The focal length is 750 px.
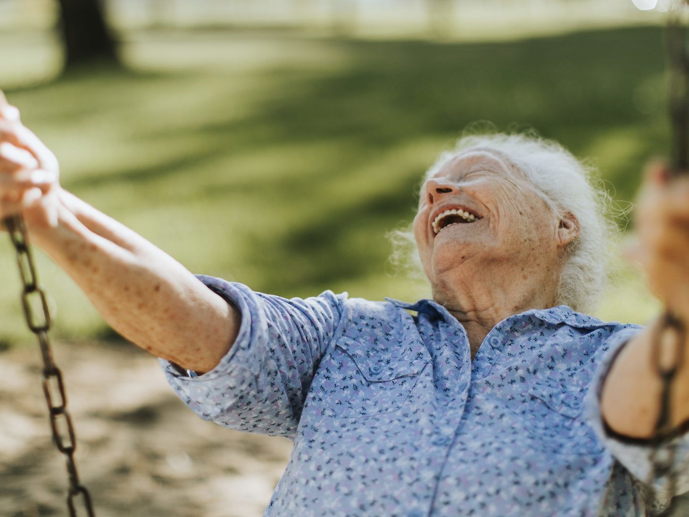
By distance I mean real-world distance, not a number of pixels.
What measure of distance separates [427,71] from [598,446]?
12.2 meters

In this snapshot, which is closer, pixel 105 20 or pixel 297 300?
pixel 297 300

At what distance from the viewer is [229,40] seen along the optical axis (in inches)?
857

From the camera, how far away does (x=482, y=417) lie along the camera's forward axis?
1.96 metres

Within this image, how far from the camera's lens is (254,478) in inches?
152

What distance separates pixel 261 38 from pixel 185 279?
21248 millimetres

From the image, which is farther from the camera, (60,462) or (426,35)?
(426,35)

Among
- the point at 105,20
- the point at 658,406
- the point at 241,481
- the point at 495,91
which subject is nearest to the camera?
the point at 658,406

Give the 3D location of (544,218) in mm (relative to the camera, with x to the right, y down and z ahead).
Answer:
(672, -134, 2525)

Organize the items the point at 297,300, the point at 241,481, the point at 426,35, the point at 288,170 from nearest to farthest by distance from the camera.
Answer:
the point at 297,300 < the point at 241,481 < the point at 288,170 < the point at 426,35

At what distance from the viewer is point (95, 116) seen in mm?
11319

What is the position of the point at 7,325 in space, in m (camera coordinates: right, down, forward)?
(-2.44, 0.48, 5.37)

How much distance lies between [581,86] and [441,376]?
9969 millimetres

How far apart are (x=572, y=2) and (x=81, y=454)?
3348 centimetres

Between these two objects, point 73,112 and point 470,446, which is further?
point 73,112

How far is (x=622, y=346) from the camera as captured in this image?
5.49 feet

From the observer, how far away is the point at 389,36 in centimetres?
2125

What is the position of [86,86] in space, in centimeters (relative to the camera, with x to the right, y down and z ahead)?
(-464, -310, 1335)

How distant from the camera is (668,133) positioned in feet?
29.0

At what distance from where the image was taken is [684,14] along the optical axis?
4.69 feet

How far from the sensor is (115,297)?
5.67ft

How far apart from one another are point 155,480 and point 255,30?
2349 cm

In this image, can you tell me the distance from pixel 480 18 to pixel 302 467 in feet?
93.4
